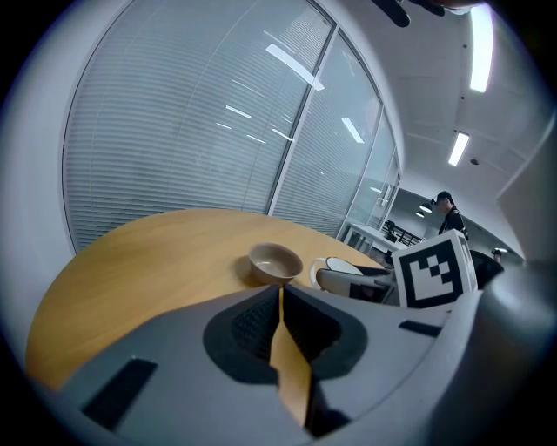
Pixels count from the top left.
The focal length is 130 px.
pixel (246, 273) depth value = 10 inches
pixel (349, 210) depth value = 57 inches
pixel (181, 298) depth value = 6 inches
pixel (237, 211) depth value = 25 inches
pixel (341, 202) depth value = 51 inches
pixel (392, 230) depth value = 83 inches
